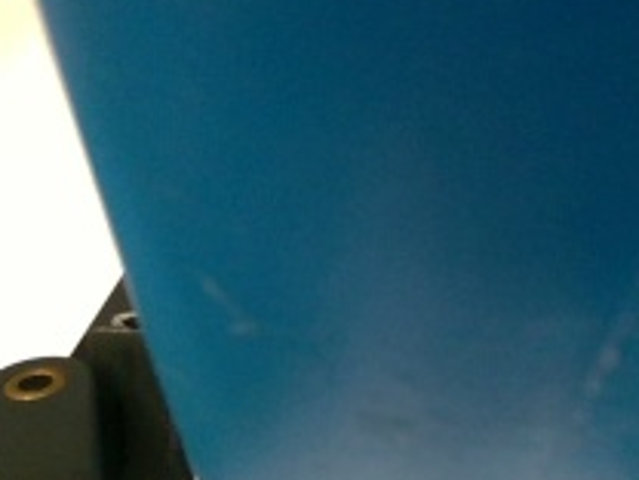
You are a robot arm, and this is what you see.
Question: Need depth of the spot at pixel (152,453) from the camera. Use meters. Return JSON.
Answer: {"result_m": 0.079}

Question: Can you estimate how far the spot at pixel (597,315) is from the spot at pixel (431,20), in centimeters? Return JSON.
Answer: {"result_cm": 2.5}

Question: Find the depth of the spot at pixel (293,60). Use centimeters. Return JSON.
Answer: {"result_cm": 3.5}

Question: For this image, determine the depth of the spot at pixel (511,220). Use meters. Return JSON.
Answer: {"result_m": 0.041}

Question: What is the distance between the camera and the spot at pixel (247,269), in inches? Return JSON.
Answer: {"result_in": 1.8}

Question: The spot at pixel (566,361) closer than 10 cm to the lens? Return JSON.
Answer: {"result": true}

